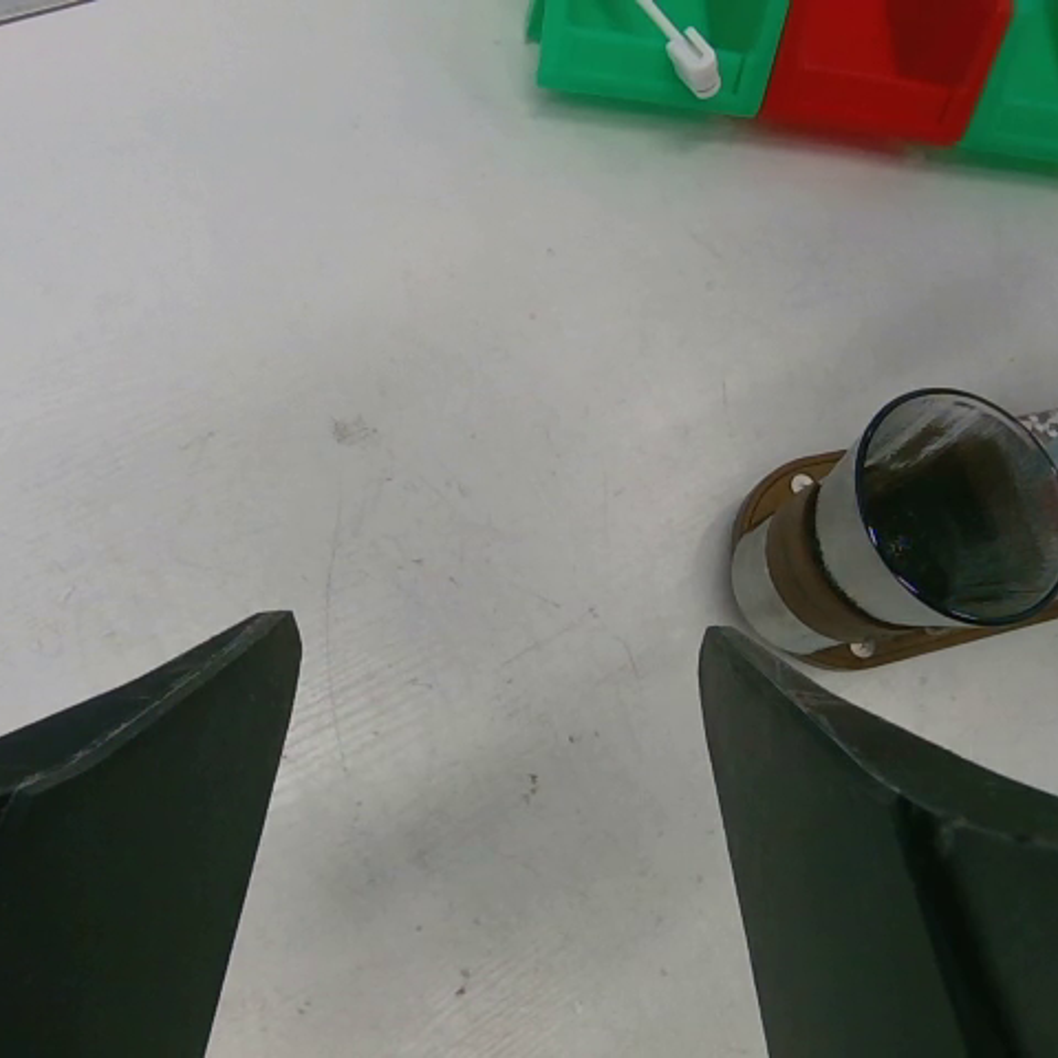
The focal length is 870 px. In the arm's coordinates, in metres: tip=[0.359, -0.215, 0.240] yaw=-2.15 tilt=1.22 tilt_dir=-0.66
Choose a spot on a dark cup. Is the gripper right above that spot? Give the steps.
Dark cup: pixel (962, 510)
Spot straight below the gripper: (402, 749)
Gap right in the image ~ 0.196 m
Gap up in the image ~ 0.085 m
Image right, in the arm's axes = (cos(yaw), sin(yaw)) = (cos(-2.15), sin(-2.15)) = (-0.547, -0.837)
Image up, in the arm's axes = (-sin(yaw), cos(yaw)) = (0.837, -0.547)
Move = gap right * image right + gap up * image up = 0.196 * (-0.547, -0.837) + 0.085 * (0.837, -0.547) = (-0.036, -0.211) m
Target = tip + move = (0.359, -0.215) + (-0.036, -0.211) = (0.323, -0.426) m
Length of the move = sqrt((-0.036)**2 + (-0.211)**2) = 0.214 m
Lined up (within 0.02 m)? 0.214 >= 0.02, so no
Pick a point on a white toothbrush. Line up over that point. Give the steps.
White toothbrush: pixel (671, 45)
Spot straight below the gripper: (402, 749)
Gap right in the image ~ 0.105 m
Gap up in the image ~ 0.334 m
Image right, in the arm's axes = (cos(yaw), sin(yaw)) = (cos(-2.15), sin(-2.15)) = (-0.547, -0.837)
Image up, in the arm's axes = (-sin(yaw), cos(yaw)) = (0.837, -0.547)
Move = gap right * image right + gap up * image up = 0.105 * (-0.547, -0.837) + 0.334 * (0.837, -0.547) = (0.222, -0.271) m
Target = tip + move = (0.359, -0.215) + (0.222, -0.271) = (0.581, -0.486) m
Length of the move = sqrt(0.222**2 + (-0.271)**2) = 0.350 m
Lined up to begin with (within 0.02 m)? 0.350 >= 0.02, so no
